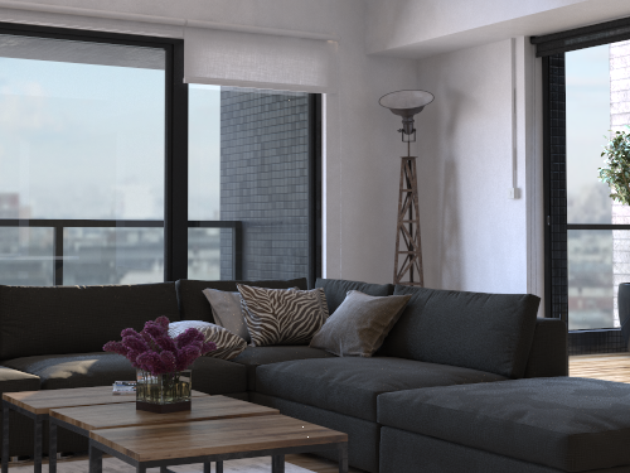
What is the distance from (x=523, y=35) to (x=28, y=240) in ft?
9.70

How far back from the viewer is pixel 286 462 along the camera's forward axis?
4.62m

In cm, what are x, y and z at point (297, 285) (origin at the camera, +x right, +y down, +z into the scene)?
(-9, 27, 611)

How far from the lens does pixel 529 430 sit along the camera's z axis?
3.57m

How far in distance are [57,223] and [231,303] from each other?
1.08 m

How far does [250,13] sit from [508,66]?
1.52m

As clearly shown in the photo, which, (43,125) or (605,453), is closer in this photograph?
(605,453)

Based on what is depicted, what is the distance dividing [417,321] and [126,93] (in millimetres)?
2156

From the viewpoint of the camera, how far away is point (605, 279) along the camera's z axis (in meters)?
9.56

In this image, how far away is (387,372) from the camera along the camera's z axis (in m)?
4.57

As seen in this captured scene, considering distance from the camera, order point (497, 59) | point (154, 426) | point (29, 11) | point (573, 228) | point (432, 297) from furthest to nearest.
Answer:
1. point (573, 228)
2. point (497, 59)
3. point (29, 11)
4. point (432, 297)
5. point (154, 426)

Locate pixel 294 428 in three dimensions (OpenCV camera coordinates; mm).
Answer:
(-64, 573, 3383)

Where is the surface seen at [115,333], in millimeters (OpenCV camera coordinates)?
(-979, 475, 5463)

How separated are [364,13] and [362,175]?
3.33 ft

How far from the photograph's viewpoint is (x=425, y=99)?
6761 mm

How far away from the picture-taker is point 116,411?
3.66 m

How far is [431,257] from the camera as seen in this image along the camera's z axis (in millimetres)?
7017

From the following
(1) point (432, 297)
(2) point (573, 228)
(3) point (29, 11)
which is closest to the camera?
(1) point (432, 297)

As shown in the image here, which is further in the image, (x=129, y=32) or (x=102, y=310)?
(x=129, y=32)

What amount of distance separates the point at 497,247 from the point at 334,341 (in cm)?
153

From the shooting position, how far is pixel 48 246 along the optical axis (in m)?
5.94

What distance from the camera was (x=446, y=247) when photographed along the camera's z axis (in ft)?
22.6

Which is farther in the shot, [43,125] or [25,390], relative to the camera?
[43,125]
